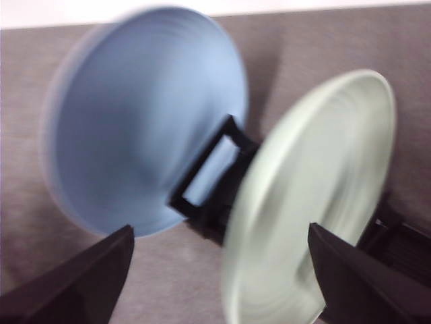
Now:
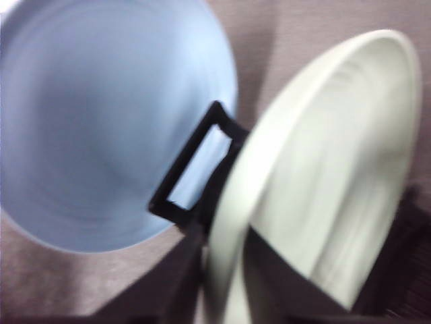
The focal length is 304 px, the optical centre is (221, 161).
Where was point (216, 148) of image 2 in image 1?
[225, 155]
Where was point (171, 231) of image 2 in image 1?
[180, 226]
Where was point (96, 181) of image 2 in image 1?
[125, 176]
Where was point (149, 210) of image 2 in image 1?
[167, 204]
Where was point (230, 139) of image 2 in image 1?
[238, 148]
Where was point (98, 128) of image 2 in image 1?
[131, 132]
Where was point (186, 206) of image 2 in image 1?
[197, 204]
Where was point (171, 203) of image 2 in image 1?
[185, 199]
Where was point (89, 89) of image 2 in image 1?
[127, 99]
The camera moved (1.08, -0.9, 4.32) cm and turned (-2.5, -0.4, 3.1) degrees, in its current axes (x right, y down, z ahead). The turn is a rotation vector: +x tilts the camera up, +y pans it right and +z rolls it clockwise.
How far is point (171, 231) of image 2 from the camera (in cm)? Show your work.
Match in image 1: (180, 226)
Lens distortion: small
With the camera's turn undone = (180, 226) rotated by (2.5, 0.4, -3.1) degrees = (186, 214)
Shift in y = 214 - 231 = -17 px
Pixels from centre = 214 - 161 = 53 px
Depth = (focal length * move down - pixels from centre * move ahead) / shift = (304 * (-0.9) - 53 * 4.32) / (-17) = (-273.6 - 228.96) / (-17) = -502.56 / (-17) = 29.6 cm
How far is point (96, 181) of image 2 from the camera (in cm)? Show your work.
Match in image 1: (125, 176)
Lens distortion: small
With the camera's turn undone = (125, 176) rotated by (2.5, 0.4, -3.1) degrees = (128, 168)
Shift in x = 128 - 96 = 32 px
Pixels from centre = 128 - 221 = -93 px
Depth = (focal length * move right - pixels from centre * move ahead) / shift = (304 * 1.08 - (-93) * 4.32) / 32 = (328.32 - (-401.76)) / 32 = 730.08 / 32 = 22.8 cm
